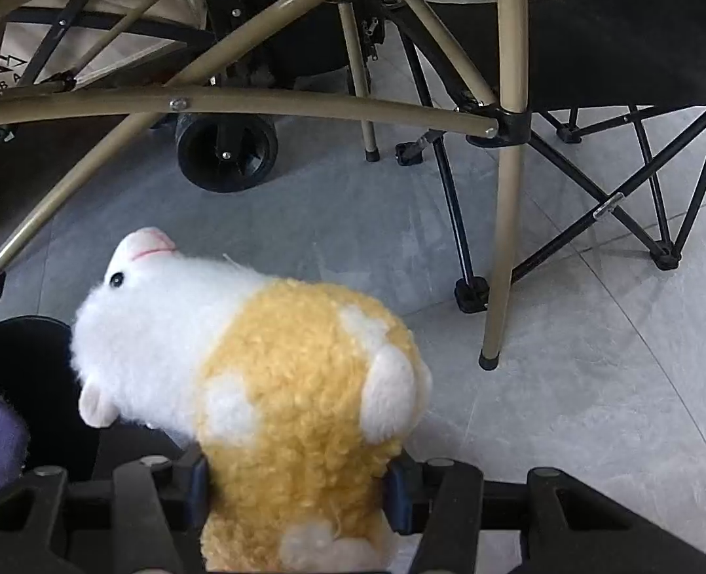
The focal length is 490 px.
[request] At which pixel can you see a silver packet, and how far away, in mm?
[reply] I can't answer that: there isn't a silver packet in the photo.
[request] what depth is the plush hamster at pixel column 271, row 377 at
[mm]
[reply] Around 96mm.
